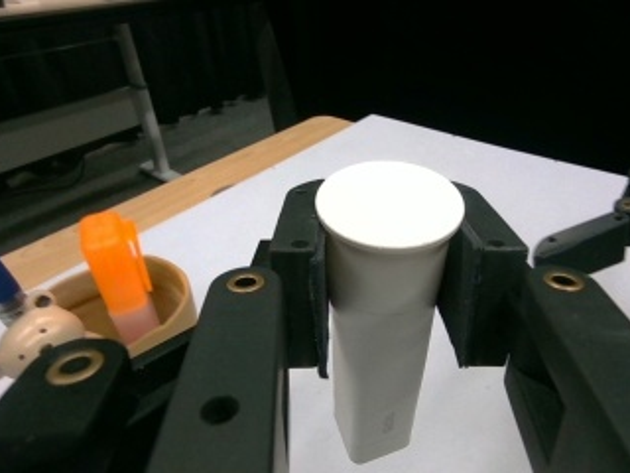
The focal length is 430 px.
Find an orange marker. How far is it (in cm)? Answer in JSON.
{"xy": [107, 231], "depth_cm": 16.3}
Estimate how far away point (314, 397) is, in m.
0.244
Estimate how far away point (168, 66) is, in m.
2.139
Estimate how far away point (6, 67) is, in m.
1.609
